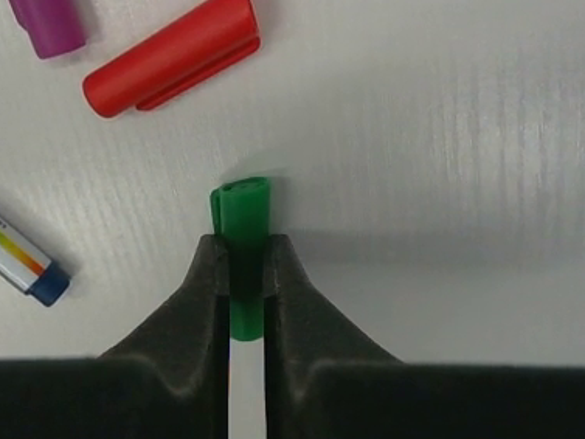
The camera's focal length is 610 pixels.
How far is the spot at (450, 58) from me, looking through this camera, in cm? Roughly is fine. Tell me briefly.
The camera is separated from the spot at (450, 58) by 13 cm.

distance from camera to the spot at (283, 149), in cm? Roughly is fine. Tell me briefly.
Measured from the camera, the spot at (283, 149) is 14 cm away.

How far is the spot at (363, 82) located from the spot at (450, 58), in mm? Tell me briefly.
The distance of the spot at (363, 82) from the spot at (450, 58) is about 19 mm.

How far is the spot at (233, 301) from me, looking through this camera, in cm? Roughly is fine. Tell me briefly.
The spot at (233, 301) lies at roughly 10 cm from the camera.

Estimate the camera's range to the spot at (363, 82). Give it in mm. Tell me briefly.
From where the picture was taken, the spot at (363, 82) is about 133 mm away.

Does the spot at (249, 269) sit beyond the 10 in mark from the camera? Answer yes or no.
no

